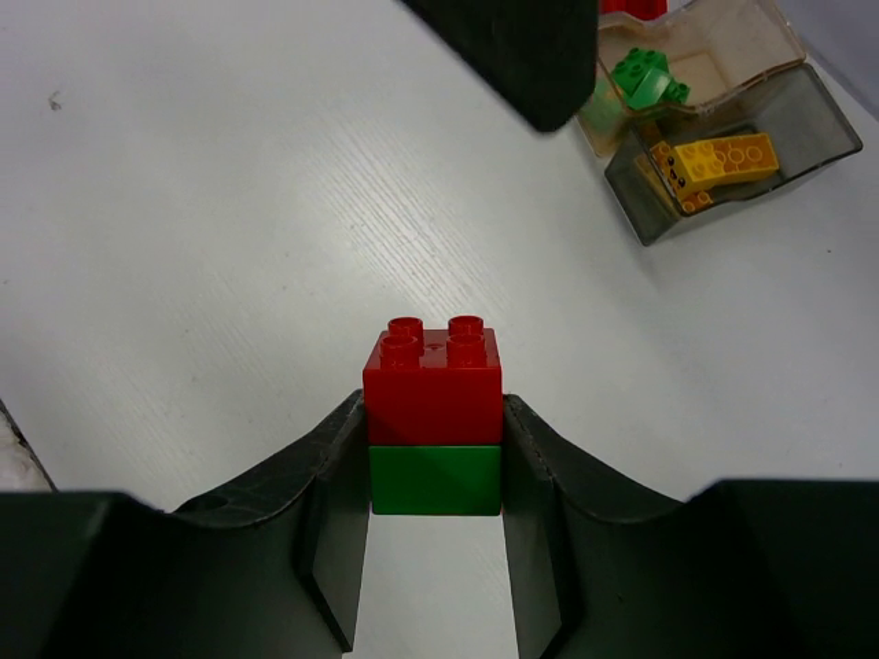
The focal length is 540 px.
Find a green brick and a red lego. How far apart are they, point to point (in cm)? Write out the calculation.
Green brick: pixel (416, 479), depth ≈ 12.9 cm
Red lego: pixel (431, 380), depth ≈ 12.2 cm
Gap in the image plane ≈ 2.5 cm
Depth gap = 12.9 - 12.2 = 0.7 cm
Total distance = sqrt(gap in the image plane^2 + depth gap^2) = sqrt(2.5^2 + 0.7^2) = 2.6 cm
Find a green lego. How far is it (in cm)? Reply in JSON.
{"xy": [629, 72], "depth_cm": 42.5}
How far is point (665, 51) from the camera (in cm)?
46.1
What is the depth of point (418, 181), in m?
0.42
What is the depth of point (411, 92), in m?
0.44
